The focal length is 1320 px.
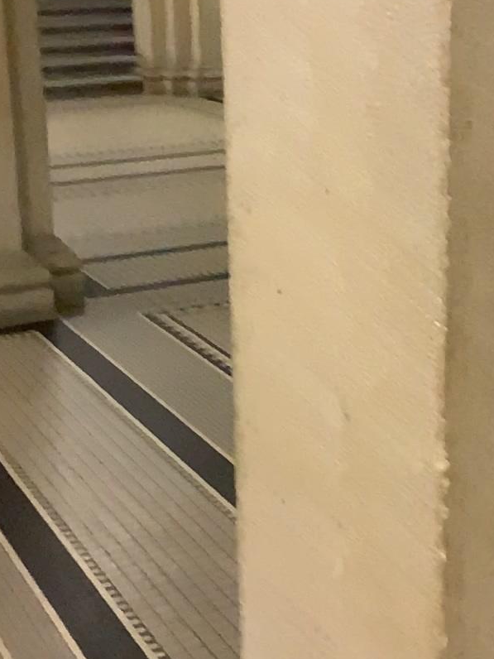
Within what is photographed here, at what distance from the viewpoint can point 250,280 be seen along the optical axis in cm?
168

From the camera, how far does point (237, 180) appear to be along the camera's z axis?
5.50 feet

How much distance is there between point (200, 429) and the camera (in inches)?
169

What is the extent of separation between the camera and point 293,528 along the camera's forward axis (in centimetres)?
167

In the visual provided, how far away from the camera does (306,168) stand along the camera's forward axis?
1.48 metres

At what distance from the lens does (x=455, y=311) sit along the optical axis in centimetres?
127

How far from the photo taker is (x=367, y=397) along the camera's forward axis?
1416 mm

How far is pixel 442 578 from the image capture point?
1.36m
